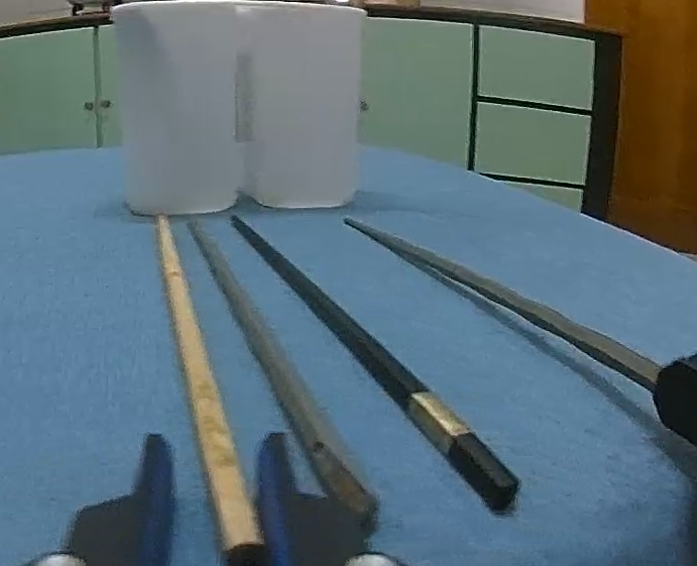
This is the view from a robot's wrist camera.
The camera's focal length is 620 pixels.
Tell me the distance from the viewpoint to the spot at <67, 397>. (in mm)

150 mm

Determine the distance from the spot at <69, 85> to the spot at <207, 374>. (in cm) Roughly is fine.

204 cm

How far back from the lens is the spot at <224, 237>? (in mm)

301 mm

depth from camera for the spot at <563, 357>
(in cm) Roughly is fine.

20 cm

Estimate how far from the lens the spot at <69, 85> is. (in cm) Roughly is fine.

186 cm

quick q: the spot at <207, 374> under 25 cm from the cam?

yes

